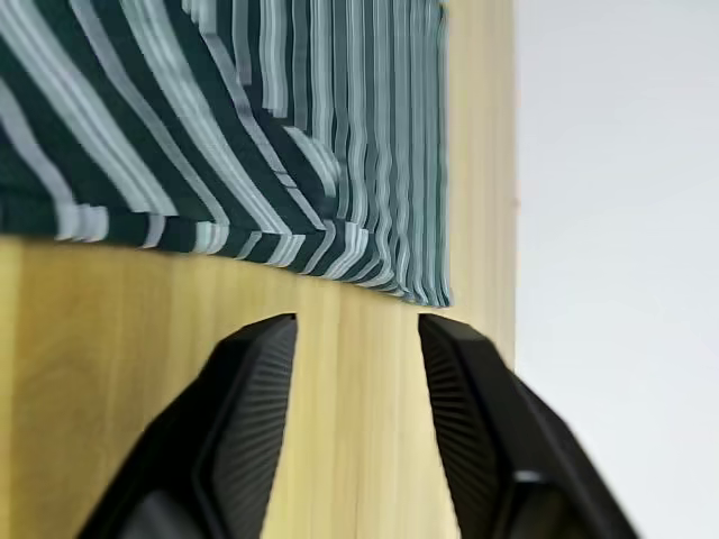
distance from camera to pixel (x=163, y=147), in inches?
Estimated at 4.6 inches.

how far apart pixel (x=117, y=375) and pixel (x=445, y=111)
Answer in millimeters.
I'd say 373 millimeters.

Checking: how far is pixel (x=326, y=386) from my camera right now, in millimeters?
The depth is 194 millimeters.

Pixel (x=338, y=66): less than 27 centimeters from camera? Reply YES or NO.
YES

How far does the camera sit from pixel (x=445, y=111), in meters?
Looks like 0.361 meters.

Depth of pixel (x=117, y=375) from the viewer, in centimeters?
It's roughly 10.9 centimeters from the lens.

